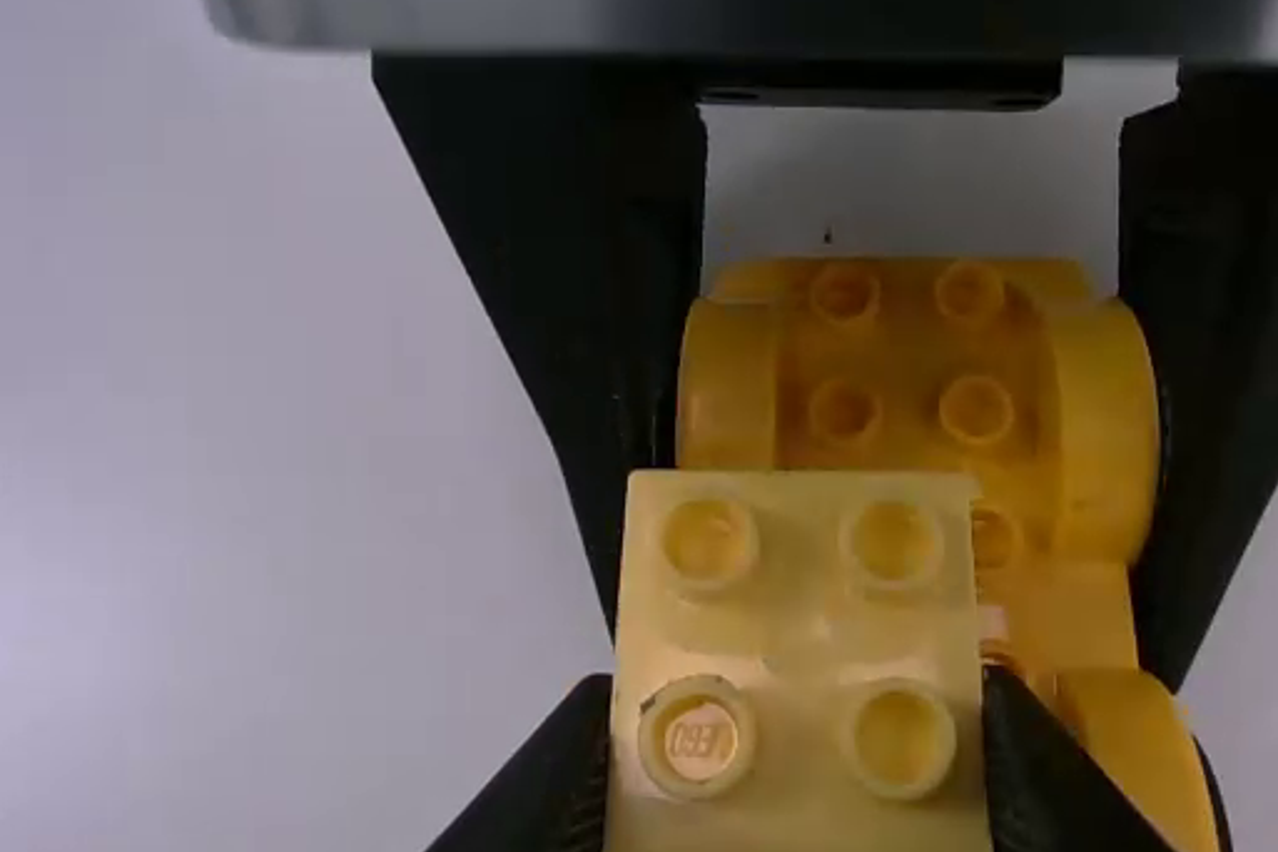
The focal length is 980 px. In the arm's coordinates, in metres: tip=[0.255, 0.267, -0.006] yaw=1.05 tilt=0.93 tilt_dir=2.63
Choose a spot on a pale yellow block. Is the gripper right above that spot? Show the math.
Pale yellow block: at (803, 609)
Spot straight below the gripper: (795, 726)
Gap right in the image ~ 0.001 m
Gap up in the image ~ 0.008 m
Image right, in the arm's axes = (cos(yaw), sin(yaw)) = (cos(1.05), sin(1.05)) = (0.498, 0.867)
Image up, in the arm's axes = (-sin(yaw), cos(yaw)) = (-0.867, 0.498)
Move = gap right * image right + gap up * image up = 0.001 * (0.498, 0.867) + 0.008 * (-0.867, 0.498) = (-0.006, 0.005) m
New position = tip + move = (0.255, 0.267) + (-0.006, 0.005) = (0.249, 0.272) m
Length of the move = sqrt((-0.006)**2 + 0.005**2) = 0.008 m
Lined up (within 0.02 m)? 0.008 < 0.02, so yes
